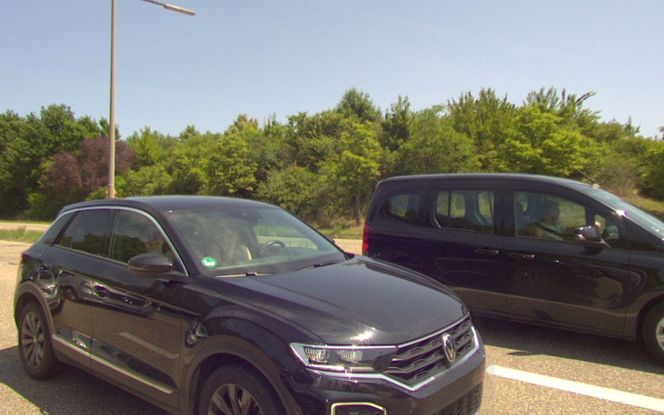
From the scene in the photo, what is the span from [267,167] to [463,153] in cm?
1373

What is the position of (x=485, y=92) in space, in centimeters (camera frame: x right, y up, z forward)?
(1031, 761, 3402)

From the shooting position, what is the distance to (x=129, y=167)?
46.9 metres

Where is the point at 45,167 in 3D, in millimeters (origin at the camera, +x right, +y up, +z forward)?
(-31070, 4194, 51037)

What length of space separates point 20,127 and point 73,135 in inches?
653

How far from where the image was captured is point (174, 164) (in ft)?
141

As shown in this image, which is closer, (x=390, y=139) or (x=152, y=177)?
(x=390, y=139)

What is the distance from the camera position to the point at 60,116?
54146 millimetres

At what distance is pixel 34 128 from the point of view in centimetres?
5319

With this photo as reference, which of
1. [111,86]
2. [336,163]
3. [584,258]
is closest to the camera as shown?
[584,258]

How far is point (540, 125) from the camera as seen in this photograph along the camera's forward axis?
24978 millimetres

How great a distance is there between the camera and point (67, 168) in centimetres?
4467

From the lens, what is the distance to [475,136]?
3166 cm

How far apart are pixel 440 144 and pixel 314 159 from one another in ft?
29.3

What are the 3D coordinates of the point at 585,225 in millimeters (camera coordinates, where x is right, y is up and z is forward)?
(2463, -172, 5029)

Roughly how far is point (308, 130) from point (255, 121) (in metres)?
19.2

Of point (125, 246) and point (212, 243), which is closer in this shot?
point (125, 246)

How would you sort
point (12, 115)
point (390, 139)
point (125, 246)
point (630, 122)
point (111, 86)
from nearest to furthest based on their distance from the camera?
point (125, 246)
point (111, 86)
point (390, 139)
point (630, 122)
point (12, 115)

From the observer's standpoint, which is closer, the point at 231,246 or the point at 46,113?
the point at 231,246

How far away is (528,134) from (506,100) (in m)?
8.28

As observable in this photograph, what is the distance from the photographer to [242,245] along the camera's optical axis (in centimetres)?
434

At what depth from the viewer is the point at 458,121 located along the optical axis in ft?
108

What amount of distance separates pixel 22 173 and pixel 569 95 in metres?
53.9
